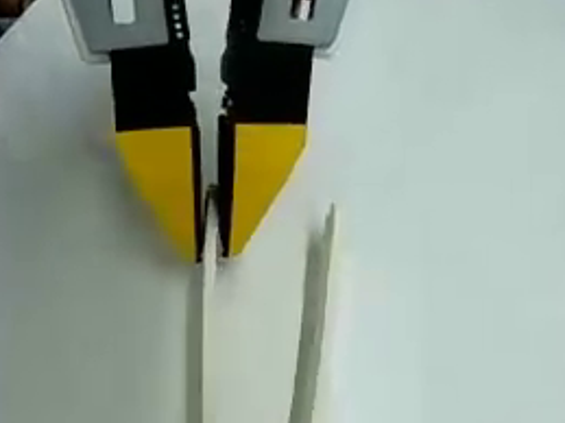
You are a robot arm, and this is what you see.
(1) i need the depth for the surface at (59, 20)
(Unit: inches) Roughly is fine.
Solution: 10 inches.
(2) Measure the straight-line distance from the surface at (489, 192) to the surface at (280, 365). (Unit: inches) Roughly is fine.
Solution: 5 inches.
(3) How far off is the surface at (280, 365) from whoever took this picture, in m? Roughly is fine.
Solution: 0.14 metres.
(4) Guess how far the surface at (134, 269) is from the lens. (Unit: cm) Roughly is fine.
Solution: 15 centimetres.
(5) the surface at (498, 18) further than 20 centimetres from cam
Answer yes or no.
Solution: Yes.
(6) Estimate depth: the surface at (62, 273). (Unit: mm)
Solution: 149 millimetres.
